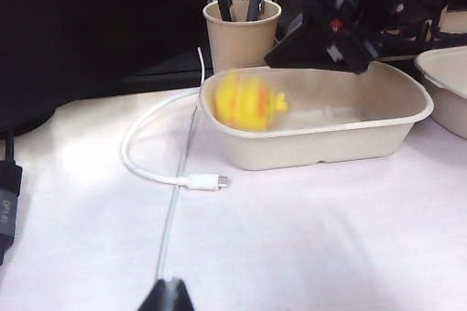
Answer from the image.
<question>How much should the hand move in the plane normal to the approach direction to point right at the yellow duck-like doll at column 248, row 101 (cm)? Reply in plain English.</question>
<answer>The alignment correction needed for the yellow duck-like doll at column 248, row 101 in the gripper's frame is 3.8 centimetres right and 7.7 centimetres down.</answer>
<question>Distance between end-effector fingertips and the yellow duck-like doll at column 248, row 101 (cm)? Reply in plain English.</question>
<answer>The yellow duck-like doll at column 248, row 101 sits 27.8 centimetres from the gripper's fingertips.</answer>
